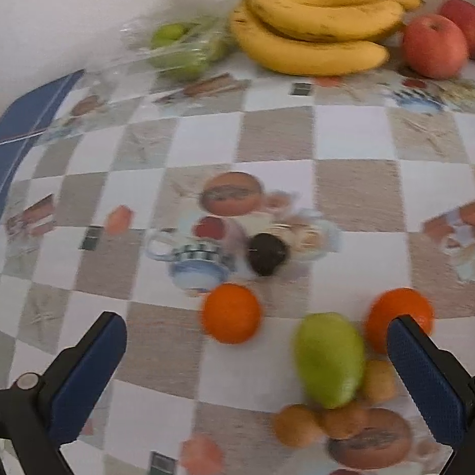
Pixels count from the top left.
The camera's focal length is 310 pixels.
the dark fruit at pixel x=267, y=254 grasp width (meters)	0.025
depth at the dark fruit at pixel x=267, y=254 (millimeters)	195
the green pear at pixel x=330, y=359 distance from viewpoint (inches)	5.6
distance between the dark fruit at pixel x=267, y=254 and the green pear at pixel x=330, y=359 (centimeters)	7.7
